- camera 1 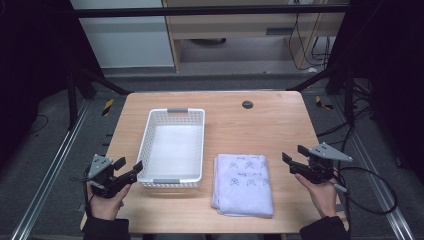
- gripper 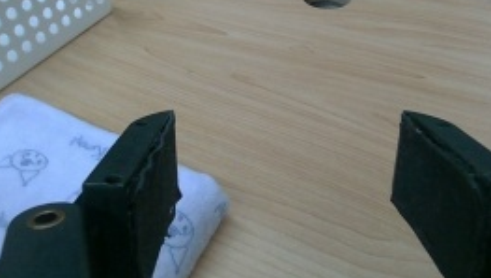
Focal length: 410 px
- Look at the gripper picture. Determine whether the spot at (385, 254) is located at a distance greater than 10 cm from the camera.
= Yes
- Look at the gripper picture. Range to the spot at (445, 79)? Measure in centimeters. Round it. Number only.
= 31
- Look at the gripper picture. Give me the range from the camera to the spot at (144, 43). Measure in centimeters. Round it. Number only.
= 37
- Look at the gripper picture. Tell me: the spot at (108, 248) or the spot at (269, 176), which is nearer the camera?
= spot at (108, 248)
